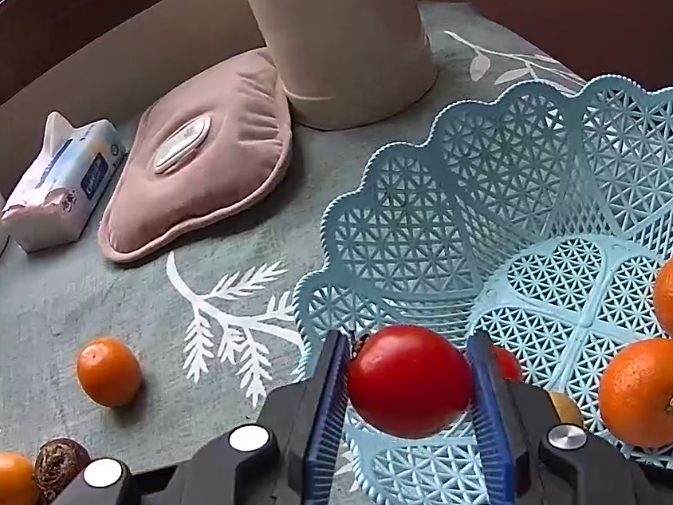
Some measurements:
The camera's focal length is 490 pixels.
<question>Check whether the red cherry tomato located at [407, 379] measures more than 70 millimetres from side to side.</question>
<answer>No.</answer>
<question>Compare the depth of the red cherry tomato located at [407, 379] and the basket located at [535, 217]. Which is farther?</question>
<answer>basket</answer>
